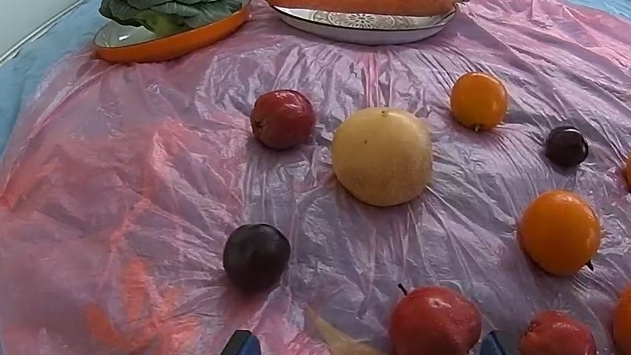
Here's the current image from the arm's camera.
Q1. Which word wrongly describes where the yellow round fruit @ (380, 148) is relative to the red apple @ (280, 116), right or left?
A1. left

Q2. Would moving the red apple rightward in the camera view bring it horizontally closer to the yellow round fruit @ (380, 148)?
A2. yes

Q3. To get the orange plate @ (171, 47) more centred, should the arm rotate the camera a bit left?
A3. yes

